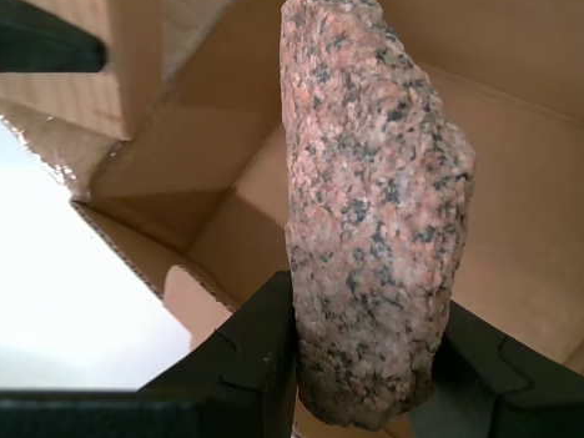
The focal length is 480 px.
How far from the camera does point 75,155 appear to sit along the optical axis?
23.6 centimetres

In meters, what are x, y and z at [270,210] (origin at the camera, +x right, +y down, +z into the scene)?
(-0.014, -0.006, 0.317)

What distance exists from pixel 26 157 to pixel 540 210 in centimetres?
42.1

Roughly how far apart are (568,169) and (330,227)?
0.227 m

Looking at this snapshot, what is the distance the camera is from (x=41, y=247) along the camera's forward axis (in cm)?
39.6

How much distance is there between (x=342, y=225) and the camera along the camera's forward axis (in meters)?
0.077

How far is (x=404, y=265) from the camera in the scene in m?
0.071

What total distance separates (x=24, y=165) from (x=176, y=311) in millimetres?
327

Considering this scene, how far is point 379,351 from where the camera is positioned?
76 millimetres

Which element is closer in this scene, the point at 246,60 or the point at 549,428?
the point at 549,428

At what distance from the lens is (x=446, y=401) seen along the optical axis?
7.3 centimetres

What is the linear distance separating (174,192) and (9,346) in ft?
0.658

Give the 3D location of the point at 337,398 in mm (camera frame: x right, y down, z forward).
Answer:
(8, 31, 83)

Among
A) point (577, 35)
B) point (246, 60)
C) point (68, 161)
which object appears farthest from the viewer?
point (246, 60)

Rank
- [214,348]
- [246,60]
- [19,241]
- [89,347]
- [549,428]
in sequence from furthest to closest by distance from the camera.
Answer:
[19,241] > [89,347] > [246,60] > [214,348] > [549,428]

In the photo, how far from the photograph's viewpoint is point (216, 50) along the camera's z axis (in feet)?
0.850

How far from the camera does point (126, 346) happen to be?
33.4cm

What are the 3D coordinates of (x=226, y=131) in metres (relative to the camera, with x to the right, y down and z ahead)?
(-0.040, -0.054, 0.299)

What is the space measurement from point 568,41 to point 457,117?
0.081 metres

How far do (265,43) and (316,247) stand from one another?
0.759 feet

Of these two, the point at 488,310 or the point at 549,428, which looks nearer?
the point at 549,428

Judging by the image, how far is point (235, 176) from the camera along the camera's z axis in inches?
12.92

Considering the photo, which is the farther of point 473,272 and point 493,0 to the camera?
point 473,272
